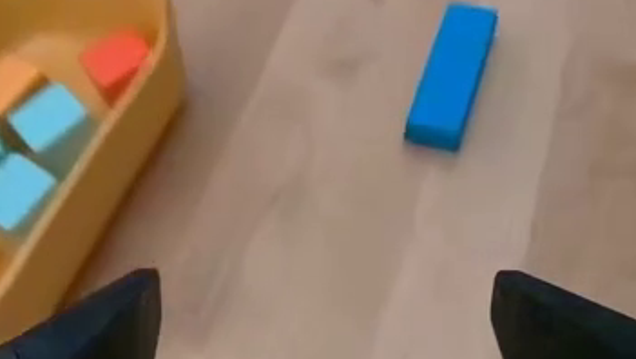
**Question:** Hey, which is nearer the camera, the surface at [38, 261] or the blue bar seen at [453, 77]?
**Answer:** The surface at [38, 261], it seems.

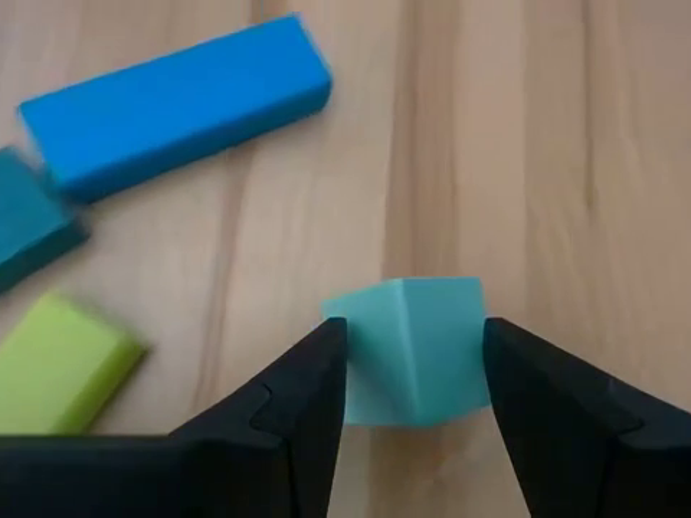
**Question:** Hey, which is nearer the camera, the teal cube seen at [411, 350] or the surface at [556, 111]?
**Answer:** The teal cube seen at [411, 350], it seems.

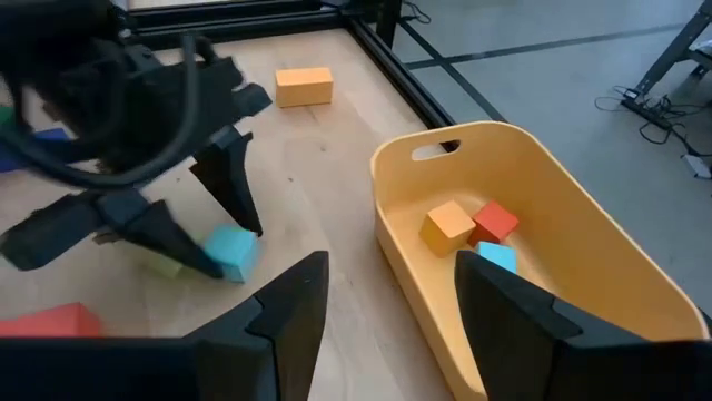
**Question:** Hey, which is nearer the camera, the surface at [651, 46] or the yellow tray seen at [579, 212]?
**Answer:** The yellow tray seen at [579, 212], it seems.

